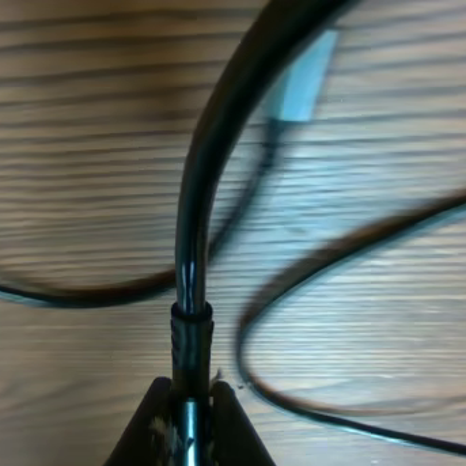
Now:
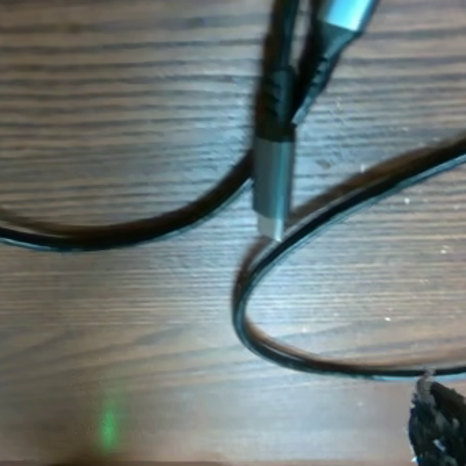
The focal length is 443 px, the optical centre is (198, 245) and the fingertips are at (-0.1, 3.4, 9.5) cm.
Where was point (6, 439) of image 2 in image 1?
out of view
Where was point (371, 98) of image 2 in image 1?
[335, 173]
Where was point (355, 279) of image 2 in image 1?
[347, 336]
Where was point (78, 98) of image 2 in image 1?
[73, 178]
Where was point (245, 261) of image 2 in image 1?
[237, 318]
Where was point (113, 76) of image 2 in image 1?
[105, 160]
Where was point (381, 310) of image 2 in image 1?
[379, 367]
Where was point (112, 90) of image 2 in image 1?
[103, 171]
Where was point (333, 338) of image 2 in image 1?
[335, 395]
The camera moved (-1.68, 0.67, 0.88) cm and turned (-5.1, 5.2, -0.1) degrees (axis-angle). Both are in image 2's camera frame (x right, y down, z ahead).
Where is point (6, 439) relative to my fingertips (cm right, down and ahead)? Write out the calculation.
Same point in image 1: out of view, so can't triangulate
Depth by eye ≈ 30.0 cm
Right of the camera ≈ -13.2 cm
Down from the camera ≈ 13.3 cm
Offset = (right, down, depth) - fingertips = (-13.2, 13.3, 30.0) - (-0.1, 3.4, 9.5) = (-13.1, 9.9, 20.5) cm
Between the fingers? no
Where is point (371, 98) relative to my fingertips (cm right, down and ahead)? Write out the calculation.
Same point in image 1: (335, 173)
Lens distortion: small
With the camera's turn undone = (335, 173) rotated by (5.1, -5.2, 0.1) degrees = (294, 134)
Parallax in x = 294 - 371 = -77 px
Pixels from centre = 294 - 198 = 96 px
Depth = (focal length × move right - pixels from centre × move ahead) / parallax = (443 × (-1.68) - 96 × 0.88) / (-77) = (-744.24 - 84.48) / (-77) = -828.72 / (-77) = 10.8 cm
Right of the camera = (x - centre x) × depth / focal length = (371 - 198) × 10.8 / 443 = 4.2 cm
Down from the camera = (y - centre y) × depth / focal length = (98 - 245) × 10.8 / 443 = -3.6 cm
Offset = (right, down, depth) - fingertips = (4.2, -3.6, 10.8) - (-0.1, 3.4, 9.5) = (4.3, -7.0, 1.3) cm
Between the fingers? no
